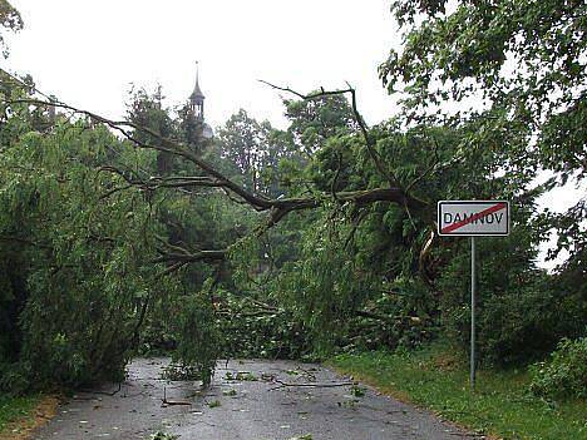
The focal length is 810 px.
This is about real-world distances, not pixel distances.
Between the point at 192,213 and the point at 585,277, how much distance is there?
7.30 metres

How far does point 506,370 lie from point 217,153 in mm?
59055

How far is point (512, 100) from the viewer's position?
12.4 meters

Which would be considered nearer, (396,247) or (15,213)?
(15,213)

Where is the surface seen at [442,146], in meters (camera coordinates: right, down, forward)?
(2.99, -1.48, 16.77)

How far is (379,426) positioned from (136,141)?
7657 millimetres

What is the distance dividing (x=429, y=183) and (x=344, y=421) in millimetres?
7417

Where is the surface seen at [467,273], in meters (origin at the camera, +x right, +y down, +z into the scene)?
(3.20, 1.01, 15.22)

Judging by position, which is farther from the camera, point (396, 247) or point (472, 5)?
point (396, 247)

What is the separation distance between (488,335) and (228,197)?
19.4 ft

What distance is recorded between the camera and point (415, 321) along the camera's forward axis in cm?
1938

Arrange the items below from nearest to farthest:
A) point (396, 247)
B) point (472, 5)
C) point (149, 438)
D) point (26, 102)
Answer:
point (149, 438), point (472, 5), point (26, 102), point (396, 247)

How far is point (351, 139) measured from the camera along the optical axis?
16.9m

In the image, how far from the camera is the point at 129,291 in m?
13.8

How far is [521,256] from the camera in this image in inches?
604

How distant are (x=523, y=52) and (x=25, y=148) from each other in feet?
26.4

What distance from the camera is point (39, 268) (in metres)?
13.4

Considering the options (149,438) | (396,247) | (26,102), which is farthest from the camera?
(396,247)

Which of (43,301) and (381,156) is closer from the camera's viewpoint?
(43,301)

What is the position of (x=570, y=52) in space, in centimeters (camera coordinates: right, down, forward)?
(341, -207, 1043)

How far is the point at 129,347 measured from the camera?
15.1m

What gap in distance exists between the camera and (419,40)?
496 inches

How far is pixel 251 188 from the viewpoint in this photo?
2155 cm
